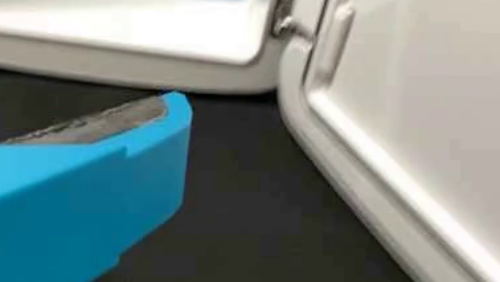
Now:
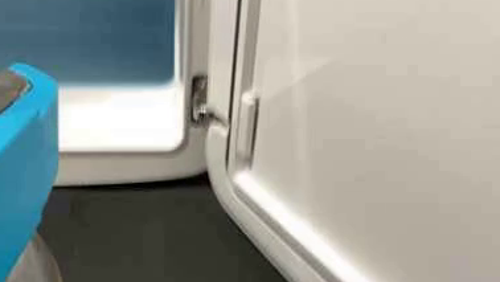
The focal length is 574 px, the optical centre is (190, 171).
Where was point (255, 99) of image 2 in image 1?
[351, 13]
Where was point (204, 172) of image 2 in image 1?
[273, 90]
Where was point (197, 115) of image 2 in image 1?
[278, 29]
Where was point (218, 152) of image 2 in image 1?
[295, 70]
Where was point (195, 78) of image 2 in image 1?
out of view
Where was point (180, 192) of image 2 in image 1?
[242, 108]
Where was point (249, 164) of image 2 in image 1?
[328, 84]
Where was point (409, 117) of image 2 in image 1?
out of view
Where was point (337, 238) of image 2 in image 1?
[415, 164]
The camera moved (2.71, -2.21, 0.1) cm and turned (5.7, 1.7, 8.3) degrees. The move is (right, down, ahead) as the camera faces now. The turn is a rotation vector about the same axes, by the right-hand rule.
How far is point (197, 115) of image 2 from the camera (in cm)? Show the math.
Match in image 1: (278, 29)
Lens distortion: small
Corrected for the turn = (278, 29) rotated by (-5.7, -1.7, -8.3) degrees = (242, 79)
Parallax in x = 242 − 197 = 45 px
Pixels from centre = 242 − 190 = 52 px
Depth = (focal length × move right − pixels from centre × move ahead) / parallax = (574 × 2.71 − 52 × 0.1) / 45 = (1555.54 − 5.2) / 45 = 1550.34 / 45 = 34.5 cm
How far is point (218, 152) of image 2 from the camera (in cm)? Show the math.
Match in image 1: (295, 70)
Lens distortion: small
Corrected for the turn = (295, 70) rotated by (-5.7, -1.7, -8.3) degrees = (265, 116)
Parallax in x = 265 − 218 = 47 px
Pixels from centre = 265 − 190 = 75 px
Depth = (focal length × move right − pixels from centre × move ahead) / parallax = (574 × 2.71 − 75 × 0.1) / 47 = (1555.54 − 7.5) / 47 = 1548.04 / 47 = 32.9 cm
